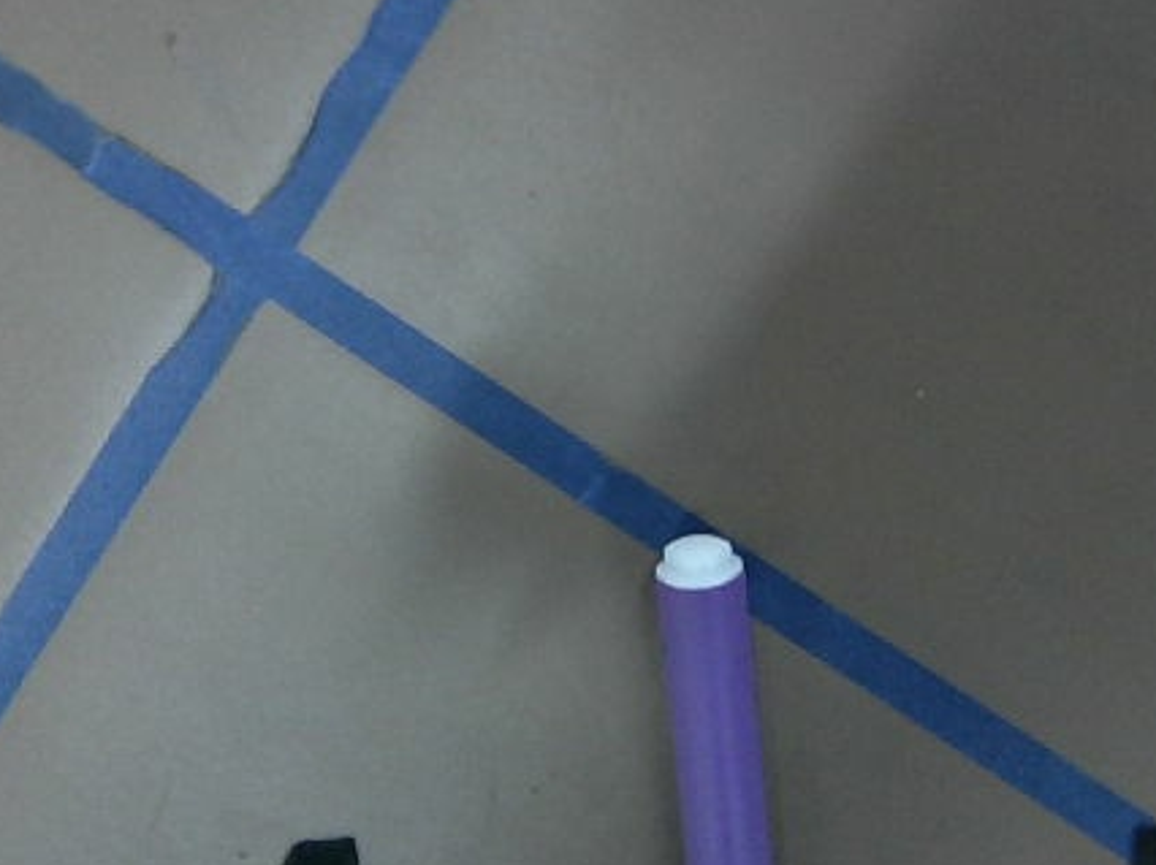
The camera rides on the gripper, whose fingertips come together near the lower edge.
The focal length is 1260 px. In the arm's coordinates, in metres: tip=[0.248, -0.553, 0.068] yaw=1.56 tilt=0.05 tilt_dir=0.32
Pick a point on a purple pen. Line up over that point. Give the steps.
Purple pen: pixel (701, 581)
Where the gripper would land: (707, 682)
Offset right in the image ≈ -0.001 m
Offset up in the image ≈ 0.019 m
Image right, in the arm's axes = (cos(yaw), sin(yaw)) = (cos(1.56), sin(1.56)) = (0.011, 1.000)
Image up, in the arm's axes = (-sin(yaw), cos(yaw)) = (-1.000, 0.011)
Move = offset right × image right + offset up × image up = -0.001 × (0.011, 1.000) + 0.019 × (-1.000, 0.011) = (-0.019, -0.001) m
New position = tip + move = (0.248, -0.553) + (-0.019, -0.001) = (0.229, -0.554) m
Length of the move = √((-0.019)² + (-0.001)²) = 0.019 m
Lined up before moving (within 0.02 m)? 0.019 < 0.02, so yes
